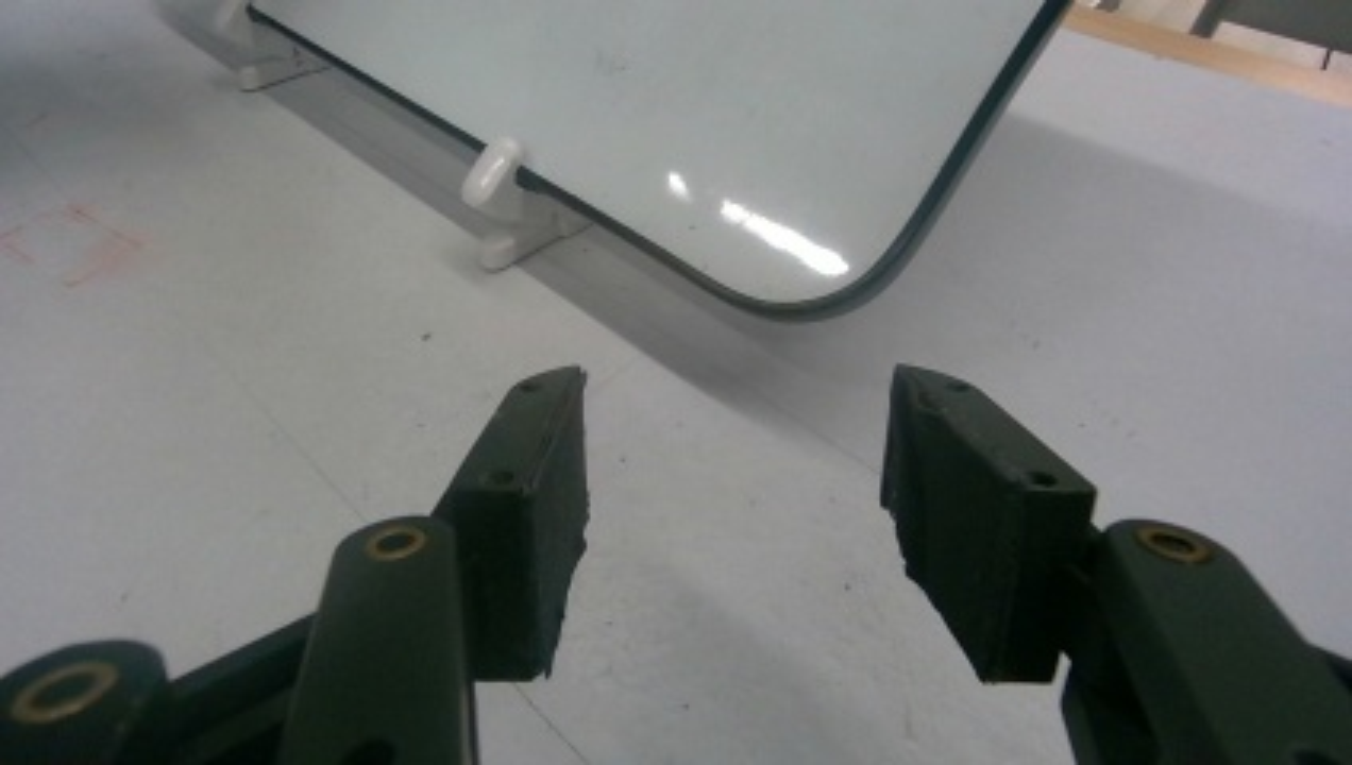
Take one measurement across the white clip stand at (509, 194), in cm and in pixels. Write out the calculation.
Actual size ~ 3.5 cm
Endpoints: (485, 146), (536, 249)
Apparent size = sqrt((536 - 485)**2 + (249 - 146)**2) = 115 px
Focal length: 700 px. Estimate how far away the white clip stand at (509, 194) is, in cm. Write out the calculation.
Distance from the camera = focal length * actual size / apparent size = 700 * 3.5 / 115 = 21.3 cm
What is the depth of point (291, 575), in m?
0.151
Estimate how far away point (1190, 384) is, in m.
0.191
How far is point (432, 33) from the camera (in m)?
0.223
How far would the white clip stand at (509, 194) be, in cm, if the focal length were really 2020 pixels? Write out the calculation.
Distance from the camera = focal length * actual size / apparent size = 2020 * 3.5 / 115 = 61.5 cm
